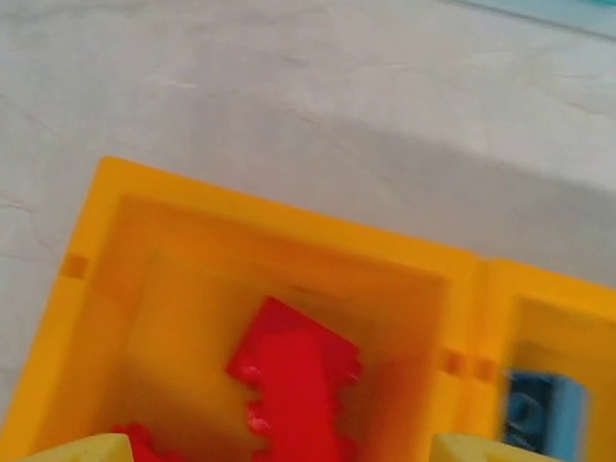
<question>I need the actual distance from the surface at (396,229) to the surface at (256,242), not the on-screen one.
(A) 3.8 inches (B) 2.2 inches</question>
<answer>A</answer>
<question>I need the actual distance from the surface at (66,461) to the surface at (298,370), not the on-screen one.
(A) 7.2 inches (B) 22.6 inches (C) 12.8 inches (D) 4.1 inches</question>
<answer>D</answer>
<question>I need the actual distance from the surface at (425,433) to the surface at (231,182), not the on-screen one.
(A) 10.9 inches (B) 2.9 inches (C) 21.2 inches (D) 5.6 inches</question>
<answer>D</answer>
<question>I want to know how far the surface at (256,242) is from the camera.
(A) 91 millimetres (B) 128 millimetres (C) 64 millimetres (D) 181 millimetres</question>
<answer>D</answer>
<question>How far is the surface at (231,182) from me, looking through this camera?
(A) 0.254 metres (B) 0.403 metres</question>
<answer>A</answer>
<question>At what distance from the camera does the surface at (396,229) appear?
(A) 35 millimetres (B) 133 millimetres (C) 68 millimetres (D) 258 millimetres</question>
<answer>D</answer>
